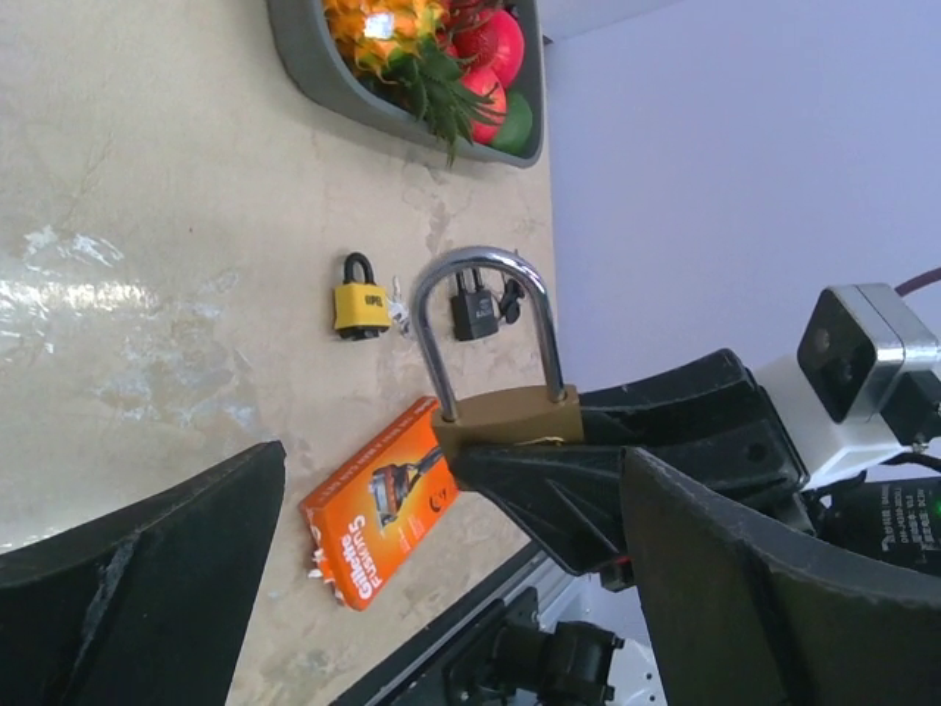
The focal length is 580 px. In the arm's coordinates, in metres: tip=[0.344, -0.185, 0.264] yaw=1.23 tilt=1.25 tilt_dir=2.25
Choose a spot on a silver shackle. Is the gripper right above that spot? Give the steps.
Silver shackle: at (488, 258)
Spot straight below the gripper: (30, 431)
Offset right in the image ≈ 0.025 m
Offset up in the image ≈ 0.058 m
Image right, in the arm's axes = (cos(yaw), sin(yaw)) = (cos(1.23), sin(1.23)) = (0.334, 0.942)
Image up, in the arm's axes = (-sin(yaw), cos(yaw)) = (-0.942, 0.334)
Move = offset right · image right + offset up · image up = 0.025 · (0.334, 0.942) + 0.058 · (-0.942, 0.334) = (-0.046, 0.043) m
New position = tip + move = (0.344, -0.185) + (-0.046, 0.043) = (0.298, -0.142) m
Length of the move = √((-0.046)² + 0.043²) = 0.063 m
Lined up (within 0.02 m)? 0.063 ≥ 0.02, so no
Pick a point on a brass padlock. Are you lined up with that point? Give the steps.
Brass padlock: at (521, 415)
Spot straight below the gripper: (30, 431)
Offset right in the image ≈ 0.069 m
Offset up in the image ≈ 0.010 m
Image right, in the arm's axes = (cos(yaw), sin(yaw)) = (cos(1.23), sin(1.23)) = (0.334, 0.942)
Image up, in the arm's axes = (-sin(yaw), cos(yaw)) = (-0.942, 0.334)
Move = offset right · image right + offset up · image up = 0.069 · (0.334, 0.942) + 0.010 · (-0.942, 0.334) = (0.014, 0.068) m
New position = tip + move = (0.344, -0.185) + (0.014, 0.068) = (0.358, -0.117) m
Length of the move = √(0.014² + 0.068²) = 0.069 m
Lined up (within 0.02 m)? 0.069 ≥ 0.02, so no
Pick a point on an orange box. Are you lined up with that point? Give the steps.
Orange box: at (371, 514)
Spot straight below the gripper: (30, 431)
Offset right in the image ≈ 0.229 m
Offset up in the image ≈ -0.071 m
Image right, in the arm's axes = (cos(yaw), sin(yaw)) = (cos(1.23), sin(1.23)) = (0.334, 0.942)
Image up, in the arm's axes = (-sin(yaw), cos(yaw)) = (-0.942, 0.334)
Move = offset right · image right + offset up · image up = 0.229 · (0.334, 0.942) + (-0.071) · (-0.942, 0.334) = (0.143, 0.192) m
New position = tip + move = (0.344, -0.185) + (0.143, 0.192) = (0.487, 0.007) m
Length of the move = √(0.143² + 0.192²) = 0.239 m
Lined up (within 0.02 m)? 0.239 ≥ 0.02, so no
